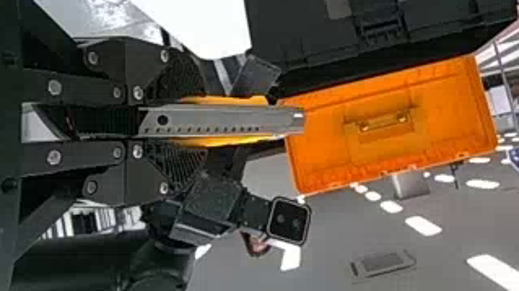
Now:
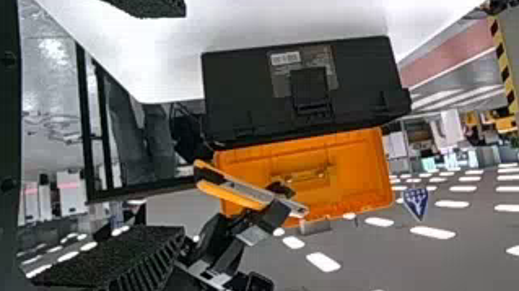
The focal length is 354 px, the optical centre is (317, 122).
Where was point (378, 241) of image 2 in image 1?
[483, 204]
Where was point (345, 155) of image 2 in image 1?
[432, 94]
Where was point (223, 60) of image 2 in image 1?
out of view
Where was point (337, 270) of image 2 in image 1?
[439, 234]
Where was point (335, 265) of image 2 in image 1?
[437, 229]
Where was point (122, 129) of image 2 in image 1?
hidden
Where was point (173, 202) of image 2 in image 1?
[262, 167]
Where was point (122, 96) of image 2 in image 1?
[210, 71]
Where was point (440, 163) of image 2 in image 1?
out of view
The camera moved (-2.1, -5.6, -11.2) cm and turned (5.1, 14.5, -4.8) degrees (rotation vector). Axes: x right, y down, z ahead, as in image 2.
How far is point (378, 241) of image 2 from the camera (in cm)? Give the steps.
In image 1: (483, 204)
Lens distortion: small
With the camera's turn undone = (483, 204) rotated by (-5.1, -14.5, 4.8) degrees = (378, 240)
Disparity in y = 240 - 241 = -1 px, too small to triangulate
Depth: about 652.3 cm
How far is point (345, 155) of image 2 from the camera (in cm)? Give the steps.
In image 1: (432, 94)
Lens distortion: small
With the camera's turn undone = (432, 94) rotated by (-5.1, -14.5, 4.8) degrees = (339, 132)
Disparity in y = 132 - 155 = -23 px
Pixels from centre = 132 - 122 = 10 px
Depth = (focal length * move down - pixels from centre * move ahead) / disparity = (354 * (-5.6) - 10 * (-11.2)) / (-23) = (-1982.4 - (-112)) / (-23) = -1870.4 / (-23) = 81.3 cm
